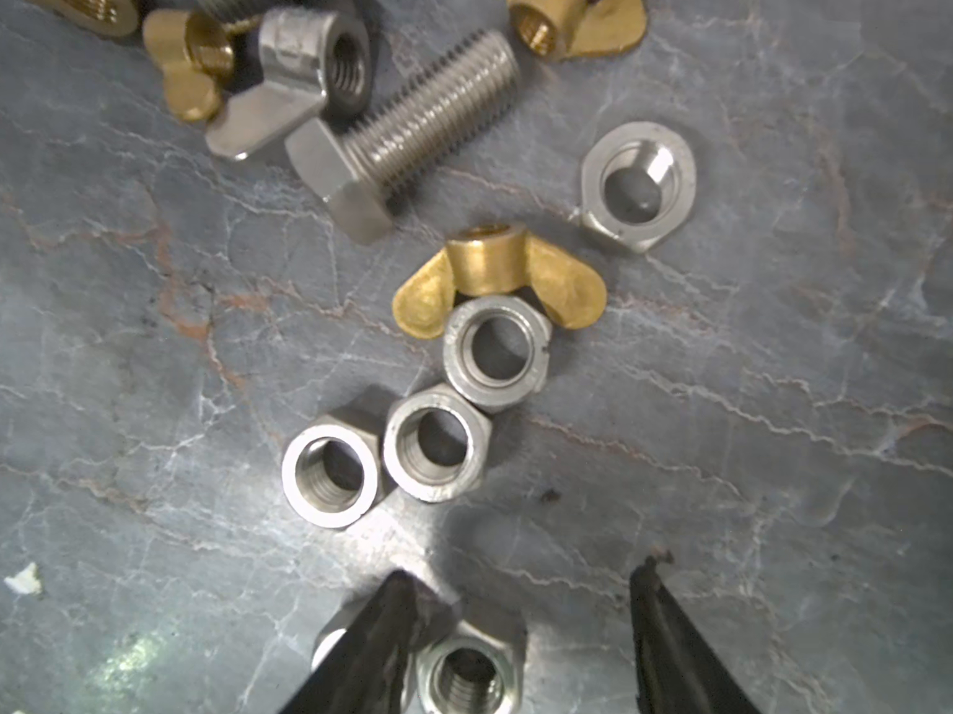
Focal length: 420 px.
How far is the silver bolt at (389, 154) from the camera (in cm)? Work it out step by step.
Actual size ≈ 4.8 cm
Edge pixels: (317, 193), (516, 88)
Apparent size = √((516 − 317)² + (193 − 88)²) = 225 px
Depth = focal length × actual size / apparent size = 420 × 4.8 / 225 = 9.0 cm
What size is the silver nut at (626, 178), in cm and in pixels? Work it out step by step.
Actual size ≈ 2.4 cm
Edge pixels: (584, 160), (691, 207)
Apparent size = √((691 − 584)² + (207 − 160)²) = 117 px
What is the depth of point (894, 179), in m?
0.096
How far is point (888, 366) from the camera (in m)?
0.097
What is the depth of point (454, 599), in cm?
10.9
